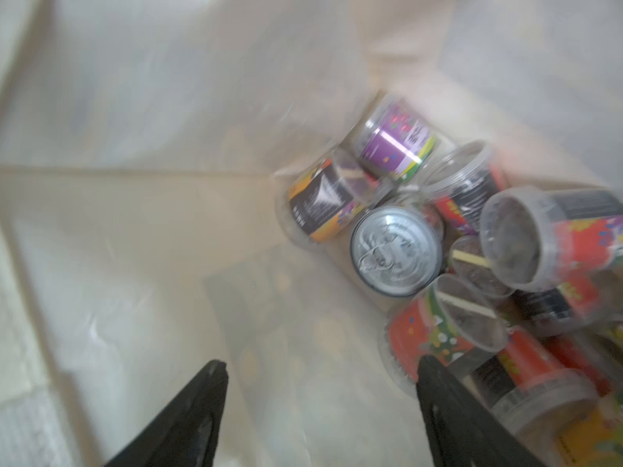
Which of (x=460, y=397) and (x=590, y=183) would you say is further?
(x=590, y=183)

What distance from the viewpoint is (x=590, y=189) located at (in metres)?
0.164

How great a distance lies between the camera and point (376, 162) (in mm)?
245

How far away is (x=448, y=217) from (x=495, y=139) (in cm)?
6.9

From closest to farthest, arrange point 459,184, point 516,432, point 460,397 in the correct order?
point 460,397
point 516,432
point 459,184

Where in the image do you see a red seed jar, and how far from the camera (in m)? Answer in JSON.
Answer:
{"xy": [443, 335], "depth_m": 0.170}

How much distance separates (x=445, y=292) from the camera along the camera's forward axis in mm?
180

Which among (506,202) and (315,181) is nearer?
(506,202)

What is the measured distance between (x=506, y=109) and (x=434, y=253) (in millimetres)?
111

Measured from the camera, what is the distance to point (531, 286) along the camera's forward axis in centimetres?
16.3

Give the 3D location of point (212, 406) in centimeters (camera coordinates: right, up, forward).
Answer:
(-3.2, -5.2, 8.8)

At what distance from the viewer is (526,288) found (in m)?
0.164

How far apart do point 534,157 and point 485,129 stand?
1.59 inches

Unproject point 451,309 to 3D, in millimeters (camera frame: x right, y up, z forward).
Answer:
(95, -48, 175)

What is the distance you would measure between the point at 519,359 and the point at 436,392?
0.475 feet

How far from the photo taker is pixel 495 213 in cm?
18.3

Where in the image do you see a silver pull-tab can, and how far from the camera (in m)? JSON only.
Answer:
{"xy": [395, 253], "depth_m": 0.212}

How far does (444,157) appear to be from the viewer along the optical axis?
232mm

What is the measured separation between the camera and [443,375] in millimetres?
80
